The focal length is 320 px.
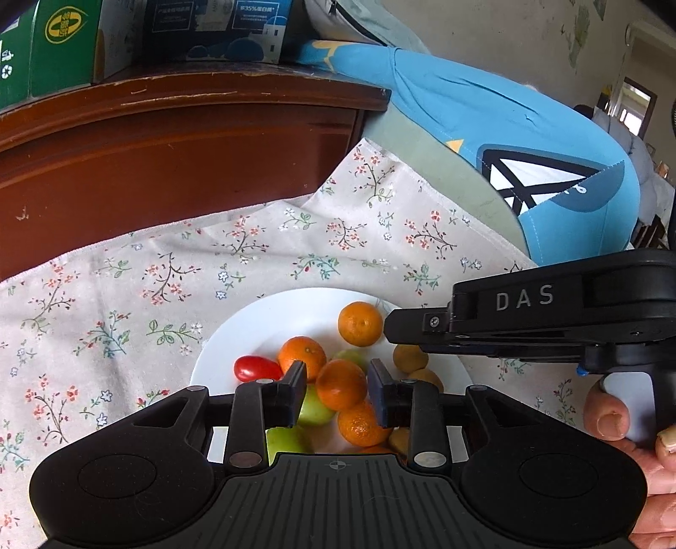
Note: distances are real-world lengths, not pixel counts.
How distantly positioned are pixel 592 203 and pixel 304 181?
31.1 cm

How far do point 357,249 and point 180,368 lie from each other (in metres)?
0.225

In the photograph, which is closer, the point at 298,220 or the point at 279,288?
the point at 279,288

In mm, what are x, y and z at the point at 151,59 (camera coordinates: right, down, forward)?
(-294, -365, 328)

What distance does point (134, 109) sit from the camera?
0.179m

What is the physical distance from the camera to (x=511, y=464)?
52 mm

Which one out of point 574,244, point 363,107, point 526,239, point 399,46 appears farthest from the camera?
point 399,46

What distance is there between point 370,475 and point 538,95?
312 millimetres

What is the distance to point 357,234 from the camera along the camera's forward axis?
14.26 inches

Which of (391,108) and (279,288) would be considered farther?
(391,108)

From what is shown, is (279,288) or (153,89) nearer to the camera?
(153,89)

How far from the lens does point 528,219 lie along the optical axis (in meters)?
0.236

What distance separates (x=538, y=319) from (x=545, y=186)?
0.204m

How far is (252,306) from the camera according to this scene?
0.240 m

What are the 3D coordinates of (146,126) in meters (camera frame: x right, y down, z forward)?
(-0.164, -0.141, 0.206)

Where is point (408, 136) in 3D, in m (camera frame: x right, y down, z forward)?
(0.079, -0.176, 0.321)

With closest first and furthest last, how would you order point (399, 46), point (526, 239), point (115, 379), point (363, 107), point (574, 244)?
point (115, 379)
point (574, 244)
point (526, 239)
point (363, 107)
point (399, 46)

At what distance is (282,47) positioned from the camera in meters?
0.378

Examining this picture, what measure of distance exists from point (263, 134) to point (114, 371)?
25.6 centimetres

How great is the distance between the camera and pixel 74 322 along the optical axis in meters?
0.192

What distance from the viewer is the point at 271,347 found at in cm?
22.5

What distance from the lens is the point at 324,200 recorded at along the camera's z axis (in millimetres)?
383

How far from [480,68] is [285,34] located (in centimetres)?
82.4
